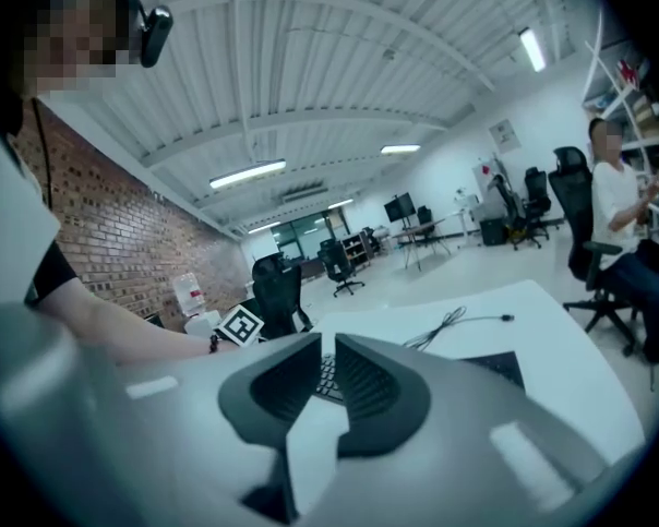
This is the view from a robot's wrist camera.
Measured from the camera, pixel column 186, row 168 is 184 cm away.
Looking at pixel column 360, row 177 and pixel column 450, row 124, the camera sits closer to pixel column 450, row 124.
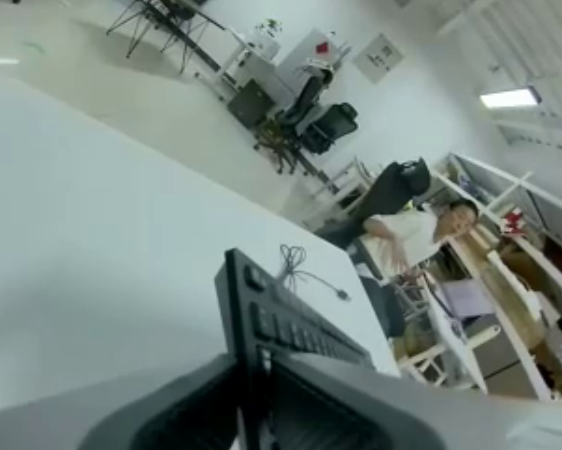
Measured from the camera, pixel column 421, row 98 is 376 cm away.
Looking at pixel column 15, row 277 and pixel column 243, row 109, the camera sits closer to pixel column 15, row 277.
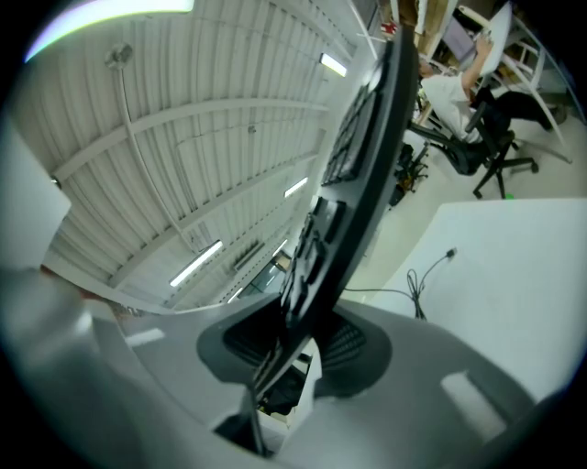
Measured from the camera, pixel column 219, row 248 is 335 cm away.
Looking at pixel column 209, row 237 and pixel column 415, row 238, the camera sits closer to pixel column 415, row 238.
